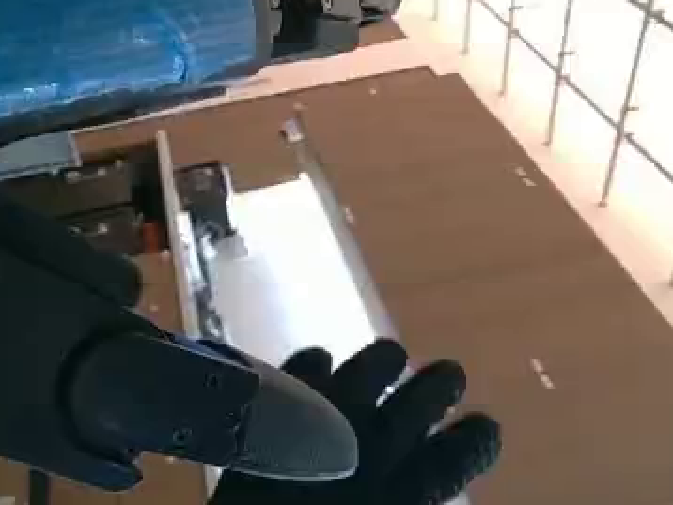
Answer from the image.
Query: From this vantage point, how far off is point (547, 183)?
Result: It's about 3.022m away.
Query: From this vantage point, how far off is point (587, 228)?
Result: It's about 2.828m away.
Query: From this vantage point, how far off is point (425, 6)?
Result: It's about 4.394m away.
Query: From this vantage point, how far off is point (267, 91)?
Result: It's about 3.778m away.
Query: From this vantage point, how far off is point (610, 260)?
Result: It's about 2.711m away.
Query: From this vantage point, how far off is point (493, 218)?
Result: It's about 2.887m away.
